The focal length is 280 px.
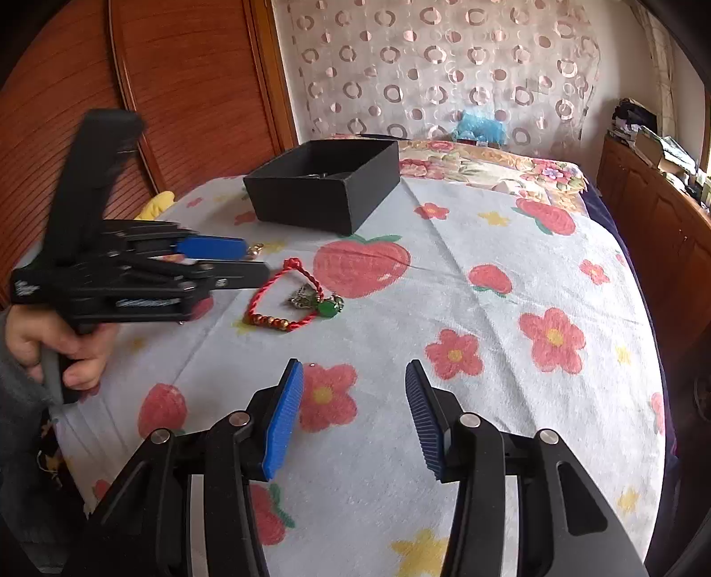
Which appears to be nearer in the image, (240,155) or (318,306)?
(318,306)

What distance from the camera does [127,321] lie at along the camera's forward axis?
0.095 meters

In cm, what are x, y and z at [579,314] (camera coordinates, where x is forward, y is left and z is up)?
(15.2, -16.5, -1.7)

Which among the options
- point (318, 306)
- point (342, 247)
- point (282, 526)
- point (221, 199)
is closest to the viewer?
point (282, 526)

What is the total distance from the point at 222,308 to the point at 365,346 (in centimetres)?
12.1

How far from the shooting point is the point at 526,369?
0.441 ft

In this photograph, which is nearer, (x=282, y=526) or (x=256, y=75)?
(x=282, y=526)

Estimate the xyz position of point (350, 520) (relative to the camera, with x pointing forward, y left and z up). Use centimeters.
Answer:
(9.3, 0.2, -10.6)

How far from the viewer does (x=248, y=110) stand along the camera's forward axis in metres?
0.999

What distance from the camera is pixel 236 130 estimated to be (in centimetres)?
97.9

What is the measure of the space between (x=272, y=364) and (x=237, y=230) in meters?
0.189

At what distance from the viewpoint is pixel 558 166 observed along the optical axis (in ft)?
2.987

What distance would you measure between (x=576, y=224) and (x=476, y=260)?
16.4 centimetres

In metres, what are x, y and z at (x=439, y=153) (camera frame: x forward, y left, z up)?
(1.107, -0.382, 0.618)

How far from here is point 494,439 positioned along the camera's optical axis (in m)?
0.062

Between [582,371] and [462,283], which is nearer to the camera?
[582,371]

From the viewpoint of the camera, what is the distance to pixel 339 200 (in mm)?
221

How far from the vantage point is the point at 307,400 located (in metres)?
0.141

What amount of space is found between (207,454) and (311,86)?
2386mm

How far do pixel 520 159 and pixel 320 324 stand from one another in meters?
1.298

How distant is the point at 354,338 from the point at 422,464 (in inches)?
3.37

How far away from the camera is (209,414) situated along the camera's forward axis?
5.40 inches

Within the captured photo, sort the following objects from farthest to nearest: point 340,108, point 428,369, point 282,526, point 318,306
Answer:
point 340,108 > point 318,306 > point 428,369 > point 282,526
